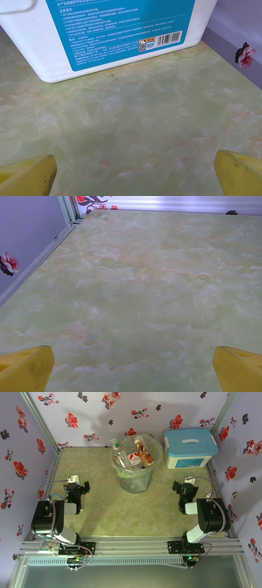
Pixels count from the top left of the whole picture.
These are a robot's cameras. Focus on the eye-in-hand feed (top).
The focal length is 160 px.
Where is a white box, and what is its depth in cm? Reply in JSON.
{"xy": [103, 40], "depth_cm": 20.5}
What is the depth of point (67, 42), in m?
0.189
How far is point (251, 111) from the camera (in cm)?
19.3
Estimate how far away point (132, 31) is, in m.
0.211
